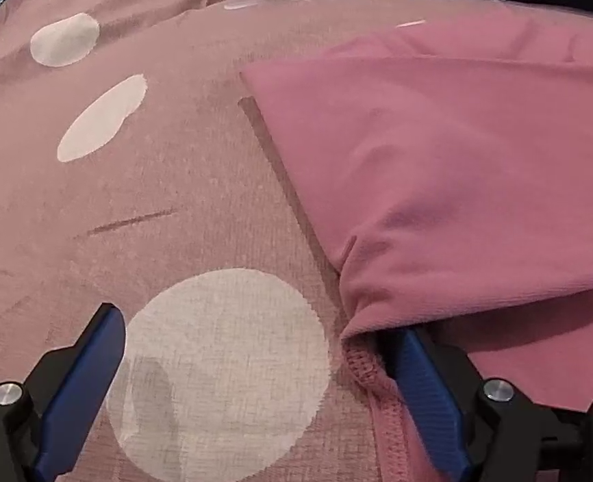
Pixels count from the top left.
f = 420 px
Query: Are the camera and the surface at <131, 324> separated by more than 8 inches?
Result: No
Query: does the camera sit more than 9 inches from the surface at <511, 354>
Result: No
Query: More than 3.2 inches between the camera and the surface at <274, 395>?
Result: Yes
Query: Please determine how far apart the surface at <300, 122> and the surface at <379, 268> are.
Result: Approx. 2.9 inches
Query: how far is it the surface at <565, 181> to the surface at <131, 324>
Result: Approx. 6.5 inches
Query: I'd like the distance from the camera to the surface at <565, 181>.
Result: Approx. 5.4 inches
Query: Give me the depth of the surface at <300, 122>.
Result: Approx. 6.3 inches
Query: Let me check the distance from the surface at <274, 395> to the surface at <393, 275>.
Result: Approx. 1.8 inches
